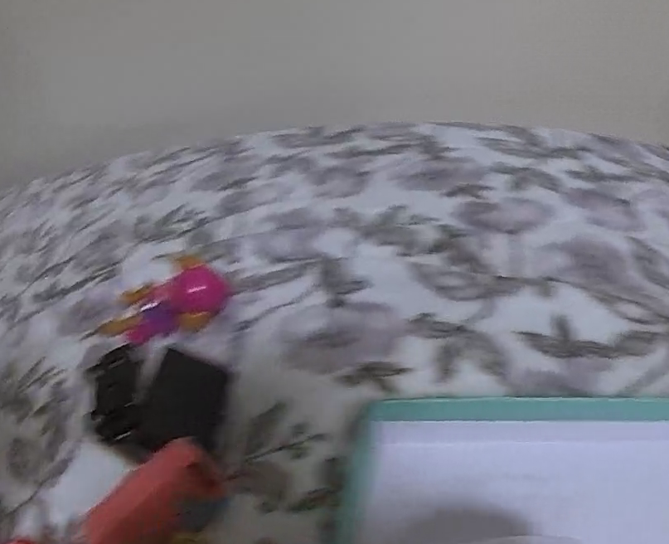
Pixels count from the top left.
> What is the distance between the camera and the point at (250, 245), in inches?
15.0 in.
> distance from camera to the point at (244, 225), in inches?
16.2 in.
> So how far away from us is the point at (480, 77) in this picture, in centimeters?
46.5 cm.
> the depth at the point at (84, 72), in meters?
0.609 m.
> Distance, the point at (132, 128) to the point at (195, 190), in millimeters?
227 mm.
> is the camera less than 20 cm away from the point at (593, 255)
No.
